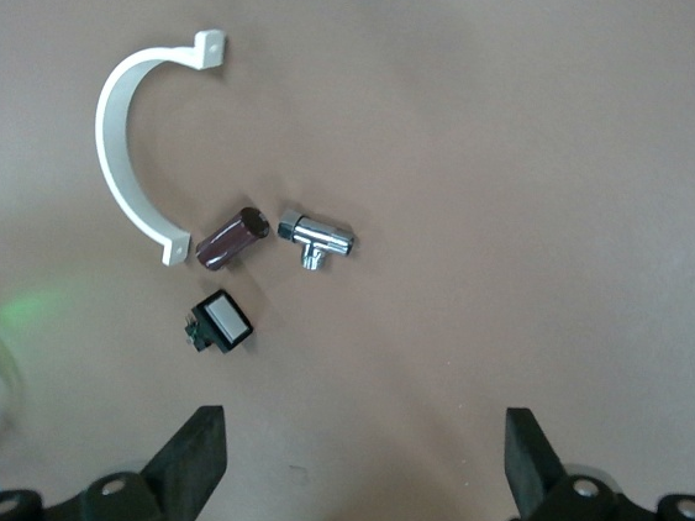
distance left right from fingers to the chrome fitting?
Left: 52 millimetres.
Distance and direction, both horizontal and vertical, from the gripper's aim to the white clip?
Left: 229 millimetres and up: 139 millimetres.
Robot, how far are your fingertips from the little black switch?
292 millimetres.
In the gripper's own coordinates, how far up or down is the chrome fitting from its approach axis?
Up: 54 millimetres.
would 200 millimetres of forward travel leave the gripper short of the white clip
Yes or no?
Yes.
What's the remaining forward stroke to the chrome fitting?
213 millimetres.
